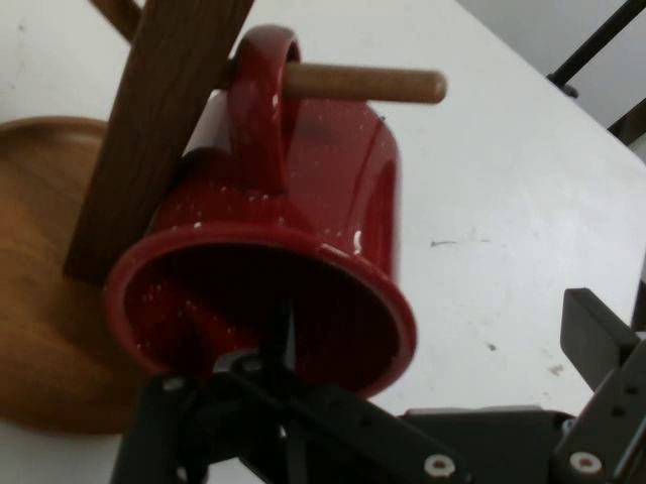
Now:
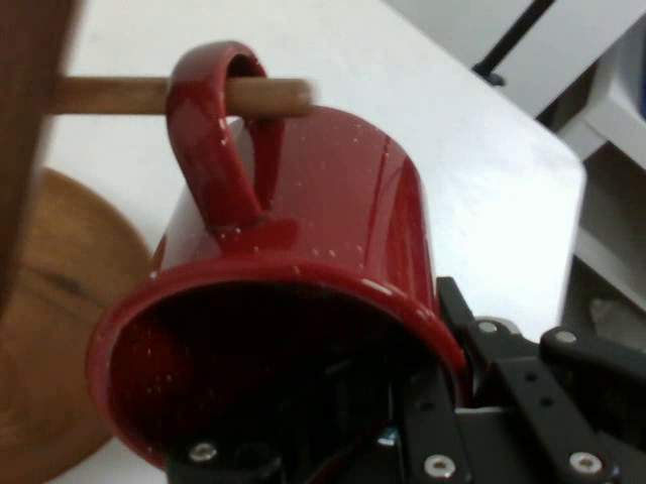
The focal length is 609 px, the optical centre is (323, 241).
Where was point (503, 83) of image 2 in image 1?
[576, 95]
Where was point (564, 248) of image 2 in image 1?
[634, 263]
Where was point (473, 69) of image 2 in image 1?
[548, 77]
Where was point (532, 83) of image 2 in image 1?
[604, 96]
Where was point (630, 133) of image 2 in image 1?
out of view
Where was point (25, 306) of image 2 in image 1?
hidden
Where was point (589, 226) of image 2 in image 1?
out of view
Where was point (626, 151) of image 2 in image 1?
out of view
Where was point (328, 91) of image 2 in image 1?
hidden
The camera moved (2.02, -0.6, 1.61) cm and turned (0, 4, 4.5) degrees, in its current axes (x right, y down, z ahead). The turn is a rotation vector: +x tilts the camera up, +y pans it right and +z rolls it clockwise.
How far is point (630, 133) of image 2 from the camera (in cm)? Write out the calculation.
In image 1: out of view, so can't triangulate
Depth ≈ 97.8 cm
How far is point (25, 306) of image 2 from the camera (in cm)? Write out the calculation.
In image 1: hidden, so can't triangulate
Depth ≈ 24.2 cm
